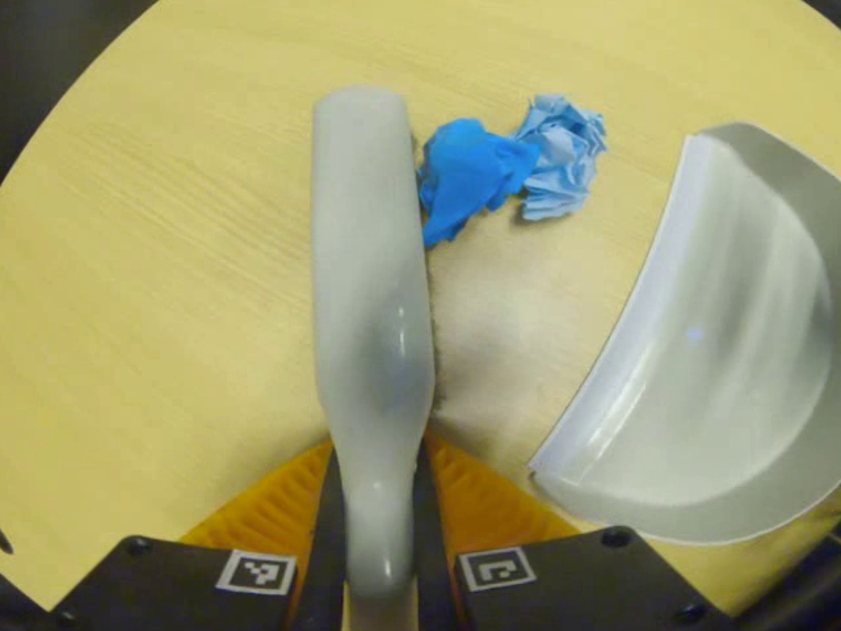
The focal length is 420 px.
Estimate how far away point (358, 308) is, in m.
0.12
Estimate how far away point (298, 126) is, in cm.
18.7
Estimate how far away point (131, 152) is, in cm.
19.5
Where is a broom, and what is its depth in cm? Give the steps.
Position in the image: (373, 302)
Edge pixels: (320, 403), (432, 398)
Size in the image = sqrt((432 - 320)^2 + (403 - 398)^2) = 112 px
Real size ≈ 3.2 cm
Depth = focal length * real size / size in the image = 420 * 3.2 / 112 = 12.0 cm
